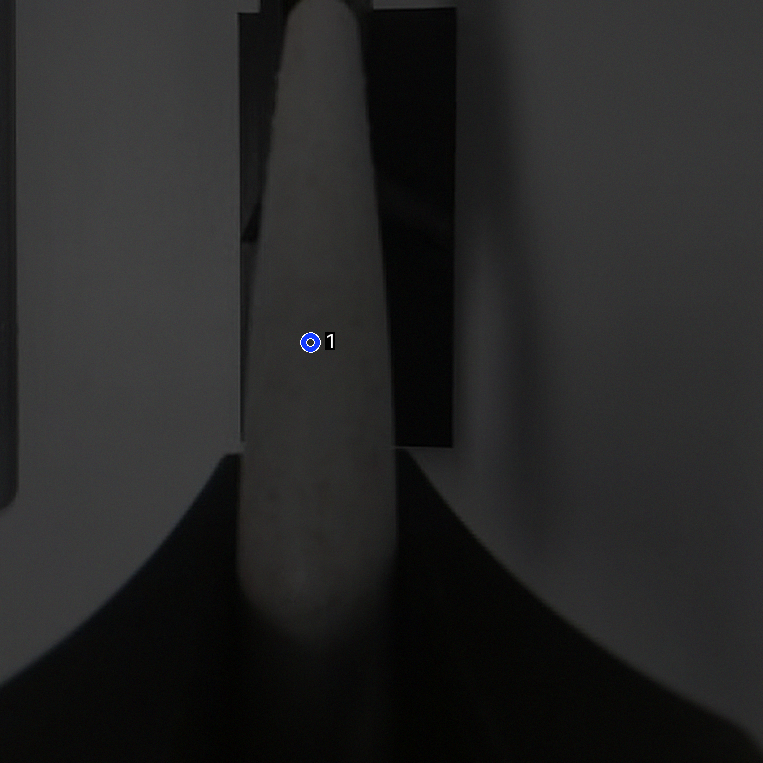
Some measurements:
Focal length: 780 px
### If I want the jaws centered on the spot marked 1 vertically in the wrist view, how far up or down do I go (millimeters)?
37 mm up

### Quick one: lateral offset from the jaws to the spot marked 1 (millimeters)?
1 mm left

